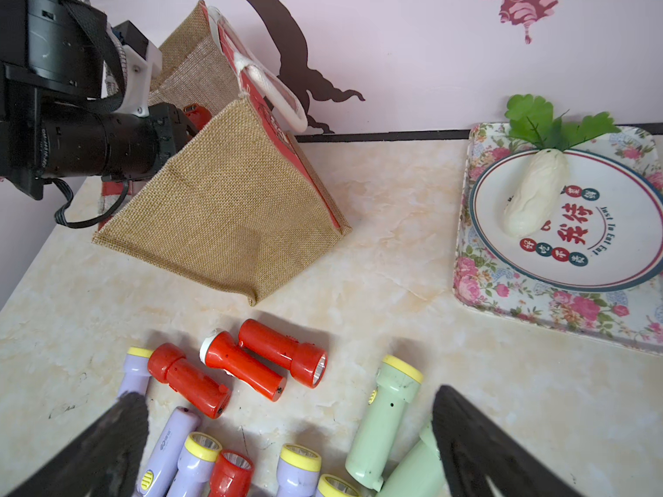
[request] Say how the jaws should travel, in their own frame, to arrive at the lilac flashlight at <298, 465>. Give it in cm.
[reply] 0.8 centimeters right, then 24.7 centimeters down, then 11.4 centimeters forward.
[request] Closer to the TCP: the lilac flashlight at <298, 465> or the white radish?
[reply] The lilac flashlight.
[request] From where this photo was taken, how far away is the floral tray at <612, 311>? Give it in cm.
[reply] ~33.2 centimeters.
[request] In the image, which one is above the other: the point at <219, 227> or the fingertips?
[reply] The point at <219, 227>.
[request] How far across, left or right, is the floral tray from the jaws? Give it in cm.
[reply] 36.5 centimeters right.
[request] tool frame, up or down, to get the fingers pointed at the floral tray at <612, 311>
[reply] Down.
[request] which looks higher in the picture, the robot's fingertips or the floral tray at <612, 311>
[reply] The floral tray at <612, 311>.
